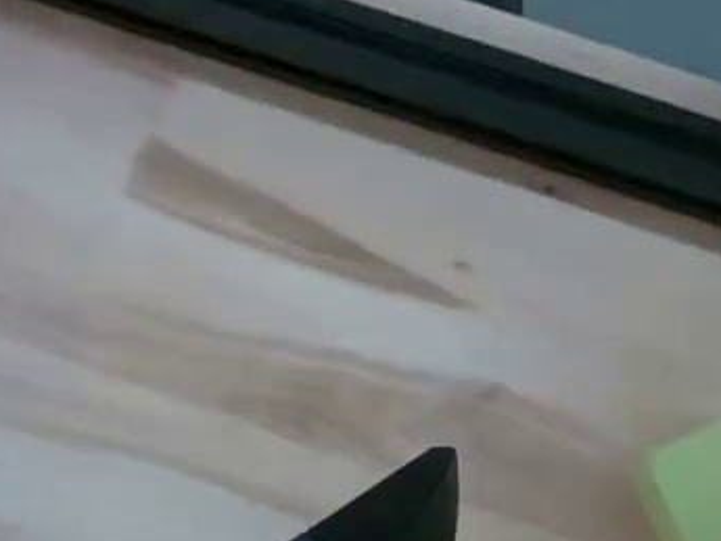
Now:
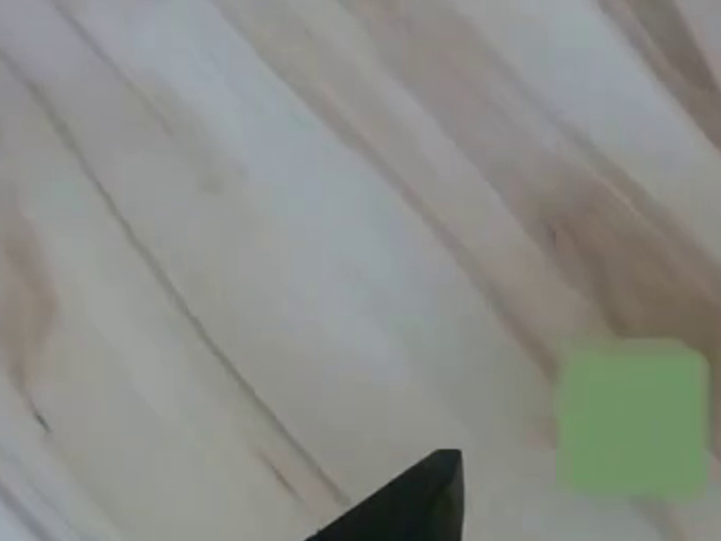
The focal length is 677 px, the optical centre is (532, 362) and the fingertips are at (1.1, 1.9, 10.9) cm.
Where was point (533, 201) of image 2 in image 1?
[277, 410]
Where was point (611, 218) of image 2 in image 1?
[345, 388]
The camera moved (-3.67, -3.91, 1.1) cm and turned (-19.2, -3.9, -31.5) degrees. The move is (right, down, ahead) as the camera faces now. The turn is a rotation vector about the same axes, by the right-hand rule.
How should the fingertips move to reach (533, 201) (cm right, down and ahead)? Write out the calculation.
In image 1: (277, 410)
Lens distortion: small
Corrected for the turn = (277, 410) rotated by (19.2, 3.9, 31.5) degrees = (388, 55)
Disparity in y = 55 - 201 = -146 px
Pixels from centre = 55 - 362 = -307 px
Depth = (focal length · move down - pixels from centre · move ahead) / disparity = (677 · (-3.91) - (-307) · 1.1) / (-146) = (-2647.07 - (-337.7)) / (-146) = -2309.37 / (-146) = 15.8 cm
Right of the camera = (x - centre x) · depth / focal length = (533 - 532) · 15.8 / 677 = 0.0 cm
Down from the camera = (y - centre y) · depth / focal length = (201 - 362) · 15.8 / 677 = -3.8 cm
Offset = (right, down, depth) - fingertips = (0.0, -3.8, 15.8) - (1.1, 1.9, 10.9) = (-1.1, -5.7, 4.9) cm
Between the fingers? no
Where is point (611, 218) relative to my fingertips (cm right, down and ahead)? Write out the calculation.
In image 1: (345, 388)
Lens distortion: small
Corrected for the turn = (345, 388) rotated by (19.2, 3.9, 31.5) degrees = (459, 71)
Disparity in x = 459 - 611 = -152 px
Pixels from centre = 459 - 532 = -73 px
Depth = (focal length · move right - pixels from centre · move ahead) / disparity = (677 · (-3.67) - (-73) · 1.1) / (-152) = (-2484.59 - (-80.3)) / (-152) = -2404.29 / (-152) = 15.8 cm
Right of the camera = (x - centre x) · depth / focal length = (611 - 532) · 15.8 / 677 = 1.8 cm
Down from the camera = (y - centre y) · depth / focal length = (218 - 362) · 15.8 / 677 = -3.4 cm
Offset = (right, down, depth) - fingertips = (1.8, -3.4, 15.8) - (1.1, 1.9, 10.9) = (0.7, -5.3, 4.9) cm
Between the fingers? no
